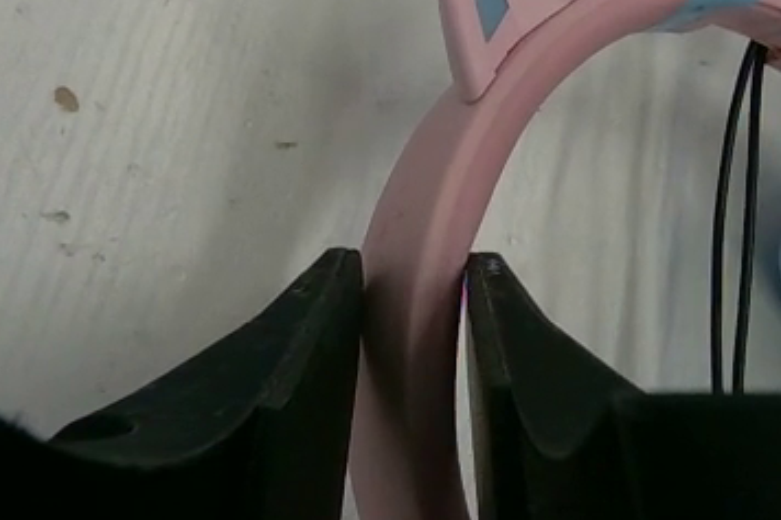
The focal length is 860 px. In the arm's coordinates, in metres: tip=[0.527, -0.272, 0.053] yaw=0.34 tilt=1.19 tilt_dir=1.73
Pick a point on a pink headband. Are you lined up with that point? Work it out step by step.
Pink headband: pixel (494, 66)
Going straight down, the gripper lands at: (410, 270)
Error right in the picture ≈ 0.010 m
Error up in the picture ≈ 0.035 m
Picture right, in the arm's axes = (cos(yaw), sin(yaw)) = (cos(0.34), sin(0.34)) = (0.943, 0.333)
Picture up, in the arm's axes = (-sin(yaw), cos(yaw)) = (-0.333, 0.943)
Move = error right * picture right + error up * picture up = 0.010 * (0.943, 0.333) + 0.035 * (-0.333, 0.943) = (-0.002, 0.036) m
Goal = tip + move = (0.527, -0.272) + (-0.002, 0.036) = (0.525, -0.236) m
Distance to move = sqrt((-0.002)^2 + 0.036^2) = 0.036 m
Lined up (within 0.02 m)? 0.036 >= 0.02, so no
